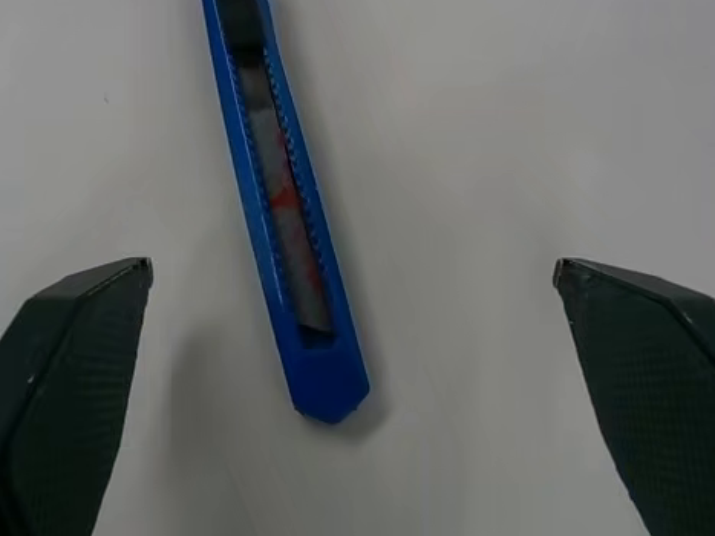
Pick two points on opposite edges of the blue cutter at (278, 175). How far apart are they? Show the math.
Actual size ≈ 1.6 cm
Opposite edges: (237, 186), (311, 167)
Apparent size = √((311 − 237)² + (186 − 167)²) = 76 px
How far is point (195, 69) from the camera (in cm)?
14.4
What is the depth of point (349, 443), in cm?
11.1
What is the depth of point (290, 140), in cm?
12.8
